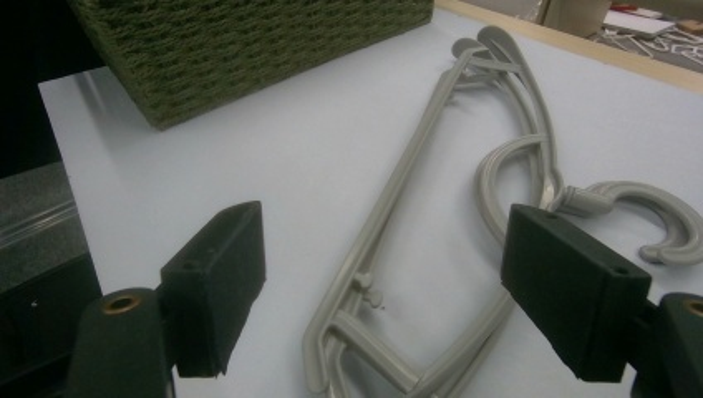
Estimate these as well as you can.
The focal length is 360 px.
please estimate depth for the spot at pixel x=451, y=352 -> Along the camera's viewing axis, the spot at pixel x=451, y=352 is 168 millimeters out.
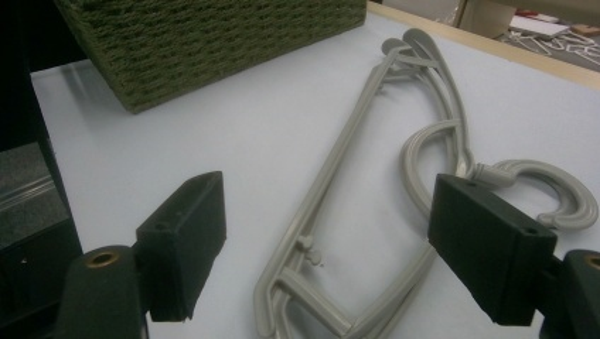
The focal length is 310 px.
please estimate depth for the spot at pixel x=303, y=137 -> Along the camera's viewing axis, the spot at pixel x=303, y=137 is 302 millimeters out.
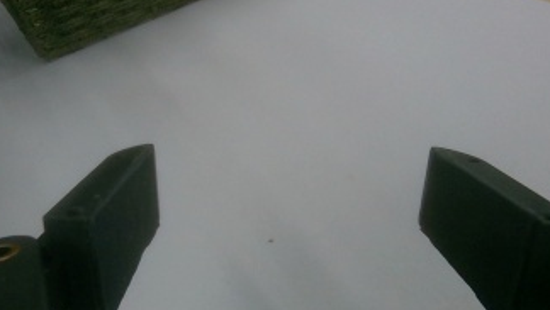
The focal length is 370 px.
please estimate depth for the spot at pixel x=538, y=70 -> Along the camera's viewing axis, the spot at pixel x=538, y=70 is 299 millimeters out.
